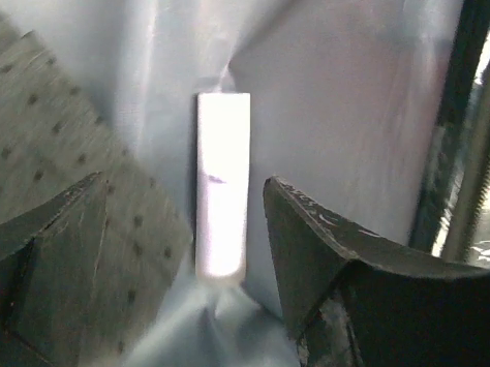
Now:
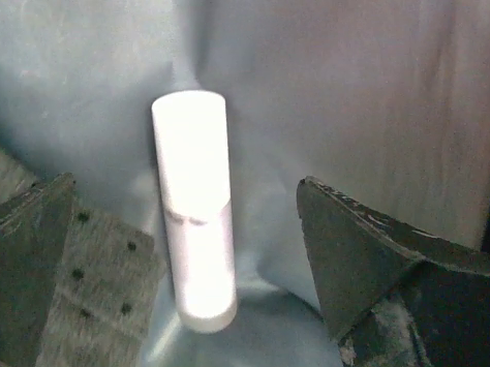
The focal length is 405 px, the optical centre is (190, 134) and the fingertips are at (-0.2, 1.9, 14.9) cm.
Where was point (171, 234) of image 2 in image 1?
[199, 206]
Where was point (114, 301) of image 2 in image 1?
[160, 246]
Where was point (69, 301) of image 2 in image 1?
[129, 236]
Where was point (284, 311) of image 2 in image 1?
[260, 321]
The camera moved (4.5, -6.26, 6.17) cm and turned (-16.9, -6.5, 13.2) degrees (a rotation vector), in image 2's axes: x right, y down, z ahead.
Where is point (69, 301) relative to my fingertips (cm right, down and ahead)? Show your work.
Match in image 1: (129, 236)
Lens distortion: small
With the camera's turn undone = (129, 236) rotated by (16.9, 6.5, -13.2) degrees = (187, 121)
Shift in y = 121 - 301 = -180 px
Pixels from centre = 121 - 134 = -13 px
Depth = (focal length · move down - pixels from centre · move ahead) / shift = (405 · (-6.26) - (-13) · 6.17) / (-180) = (-2535.3 - (-80.21)) / (-180) = -2455.09 / (-180) = 13.6 cm
Right of the camera = (x - centre x) · depth / focal length = (69 - 190) · 13.6 / 405 = -4.1 cm
Down from the camera = (y - centre y) · depth / focal length = (301 - 134) · 13.6 / 405 = 5.6 cm
Offset = (right, down, depth) - fingertips = (-4.1, 5.6, 13.6) - (-0.2, 1.9, 14.9) = (-3.9, 3.7, -1.3) cm
Between the fingers? maybe
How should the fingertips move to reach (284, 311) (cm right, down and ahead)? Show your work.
Match in image 1: (260, 321)
Lens distortion: small
With the camera's turn undone = (260, 321) rotated by (16.9, 6.5, -13.2) degrees = (327, 170)
Shift in y = 170 - 311 = -141 px
Pixels from centre = 170 - 134 = 36 px
Depth = (focal length · move down - pixels from centre · move ahead) / shift = (405 · (-6.26) - 36 · 6.17) / (-141) = (-2535.3 - 222.12) / (-141) = -2757.42 / (-141) = 19.6 cm
Right of the camera = (x - centre x) · depth / focal length = (284 - 190) · 19.6 / 405 = 4.5 cm
Down from the camera = (y - centre y) · depth / focal length = (311 - 134) · 19.6 / 405 = 8.6 cm
Offset = (right, down, depth) - fingertips = (4.5, 8.6, 19.6) - (-0.2, 1.9, 14.9) = (4.7, 6.7, 4.7) cm
Between the fingers? no
